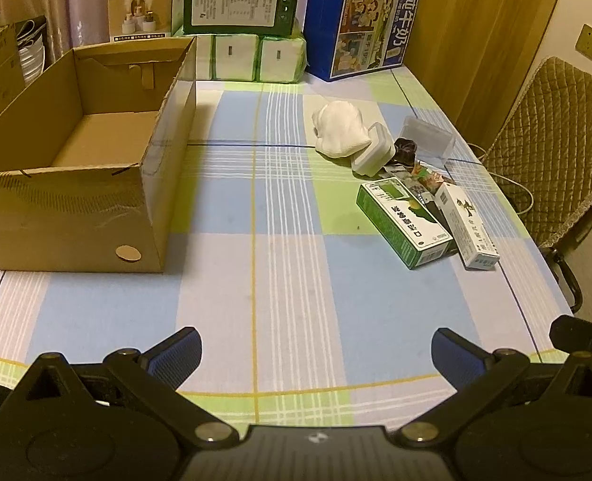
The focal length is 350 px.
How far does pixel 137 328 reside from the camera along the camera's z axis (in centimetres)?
28.9

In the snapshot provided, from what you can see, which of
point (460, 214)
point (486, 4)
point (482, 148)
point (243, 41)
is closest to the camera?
point (460, 214)

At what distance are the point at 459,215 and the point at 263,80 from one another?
45.7cm

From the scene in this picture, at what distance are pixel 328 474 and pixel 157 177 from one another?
295 mm

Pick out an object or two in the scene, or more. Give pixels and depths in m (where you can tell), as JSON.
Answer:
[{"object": "glossy green carton", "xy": [403, 221], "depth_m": 0.378}, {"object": "open corrugated cardboard box", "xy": [76, 171], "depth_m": 0.228}, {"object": "crumpled white cloth", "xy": [341, 129], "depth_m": 0.467}, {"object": "clear plastic case", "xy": [426, 136]}, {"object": "plaid tablecloth", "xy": [280, 285], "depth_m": 0.342}, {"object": "slim white carton", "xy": [471, 228], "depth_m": 0.386}]

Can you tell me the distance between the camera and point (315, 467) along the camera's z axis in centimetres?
5.0

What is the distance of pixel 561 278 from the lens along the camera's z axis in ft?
2.073

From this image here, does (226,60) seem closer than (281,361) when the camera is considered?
No

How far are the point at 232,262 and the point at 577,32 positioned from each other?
1.101 metres

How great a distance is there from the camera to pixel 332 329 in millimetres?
315

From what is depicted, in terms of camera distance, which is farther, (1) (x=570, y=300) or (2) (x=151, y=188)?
(1) (x=570, y=300)

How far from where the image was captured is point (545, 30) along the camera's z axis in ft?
2.467

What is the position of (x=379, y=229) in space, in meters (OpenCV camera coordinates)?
(0.098, -0.013, 0.405)

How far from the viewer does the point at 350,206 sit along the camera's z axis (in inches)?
17.09

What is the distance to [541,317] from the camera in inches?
13.46

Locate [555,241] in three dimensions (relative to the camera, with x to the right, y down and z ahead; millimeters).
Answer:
(679, 2, 744)

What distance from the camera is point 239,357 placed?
0.937 ft

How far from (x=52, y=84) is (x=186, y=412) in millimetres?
531
